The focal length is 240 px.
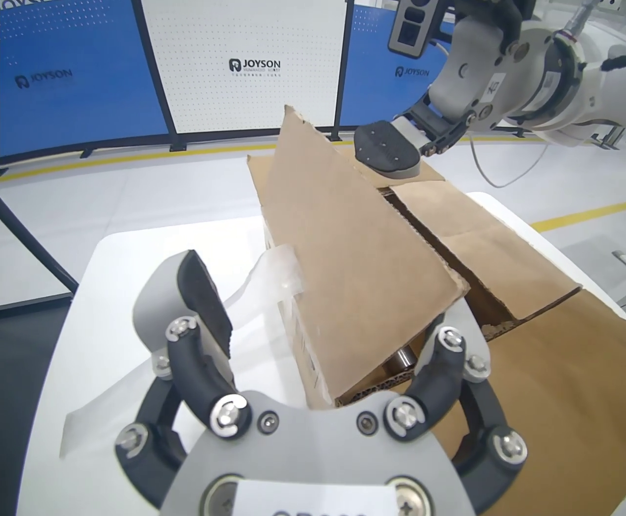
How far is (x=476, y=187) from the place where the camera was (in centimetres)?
195.9

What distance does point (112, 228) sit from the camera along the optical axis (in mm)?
1340

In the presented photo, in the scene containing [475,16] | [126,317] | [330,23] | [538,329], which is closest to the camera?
[475,16]

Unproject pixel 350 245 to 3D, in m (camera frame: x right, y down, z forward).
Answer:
(0.025, -0.008, 0.156)

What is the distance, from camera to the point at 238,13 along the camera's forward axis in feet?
5.048

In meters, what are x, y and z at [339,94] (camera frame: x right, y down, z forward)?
(0.241, -1.505, 2.114)

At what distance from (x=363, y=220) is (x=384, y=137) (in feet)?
0.263

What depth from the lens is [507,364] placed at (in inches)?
6.65

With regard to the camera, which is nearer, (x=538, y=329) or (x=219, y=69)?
(x=538, y=329)

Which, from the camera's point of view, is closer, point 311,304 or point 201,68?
point 311,304

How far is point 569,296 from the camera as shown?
22.2 cm

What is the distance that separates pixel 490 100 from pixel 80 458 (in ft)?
1.699

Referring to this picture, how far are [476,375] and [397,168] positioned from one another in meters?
0.139

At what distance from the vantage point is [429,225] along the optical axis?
28.5 centimetres

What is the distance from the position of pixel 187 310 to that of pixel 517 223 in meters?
0.766

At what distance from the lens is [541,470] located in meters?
0.115

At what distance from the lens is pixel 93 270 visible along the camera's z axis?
0.408 meters

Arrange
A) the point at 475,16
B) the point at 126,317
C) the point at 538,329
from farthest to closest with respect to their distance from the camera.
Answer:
the point at 126,317 > the point at 538,329 > the point at 475,16

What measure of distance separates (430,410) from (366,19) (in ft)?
8.528

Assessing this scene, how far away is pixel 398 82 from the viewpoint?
85.20 inches

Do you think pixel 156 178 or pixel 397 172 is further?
pixel 156 178

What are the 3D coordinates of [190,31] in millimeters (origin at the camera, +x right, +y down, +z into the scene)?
(-859, -1578, 1539)

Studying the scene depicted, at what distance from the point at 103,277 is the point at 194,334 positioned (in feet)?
1.518
